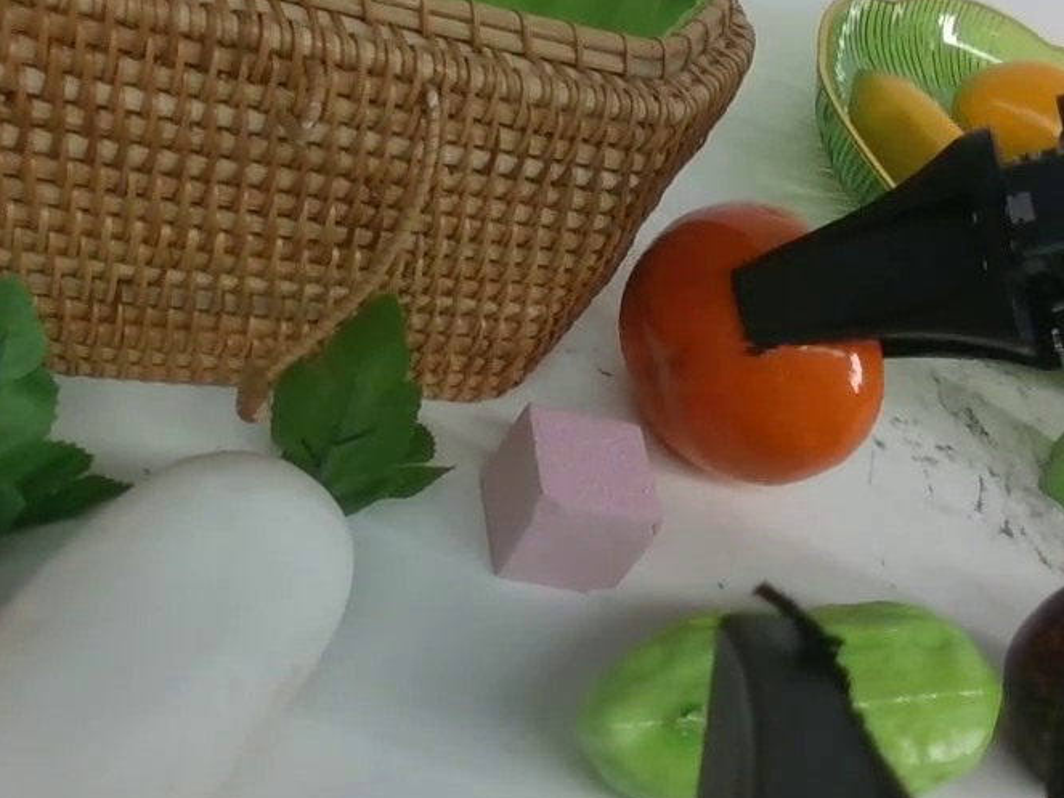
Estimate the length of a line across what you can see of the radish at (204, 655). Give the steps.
True size ≈ 5.6 cm
Edge pixels: (73, 538), (277, 720)
Size in pixels = √((277 − 73)² + (720 − 538)²) = 273 px
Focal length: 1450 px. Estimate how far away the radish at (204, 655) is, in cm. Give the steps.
Depth = focal length × true size / size in pixels = 1450 × 5.6 / 273 = 29.7 cm
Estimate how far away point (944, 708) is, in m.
0.353
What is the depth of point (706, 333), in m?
0.399
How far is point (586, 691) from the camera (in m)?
0.375
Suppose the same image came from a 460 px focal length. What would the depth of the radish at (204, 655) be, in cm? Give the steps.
Depth = focal length × true size / size in pixels = 460 × 5.6 / 273 = 9.4 cm
